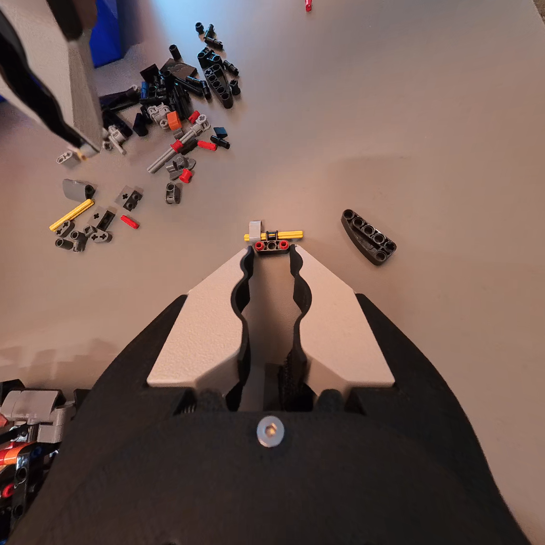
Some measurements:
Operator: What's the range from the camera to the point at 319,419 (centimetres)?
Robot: 5.1 centimetres
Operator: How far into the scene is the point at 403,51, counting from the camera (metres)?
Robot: 0.176 metres
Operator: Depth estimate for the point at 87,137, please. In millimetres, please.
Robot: 140 millimetres
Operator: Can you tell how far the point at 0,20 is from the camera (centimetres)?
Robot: 10.6 centimetres
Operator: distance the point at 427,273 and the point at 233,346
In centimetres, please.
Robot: 12.7 centimetres
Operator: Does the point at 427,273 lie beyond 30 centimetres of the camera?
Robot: no
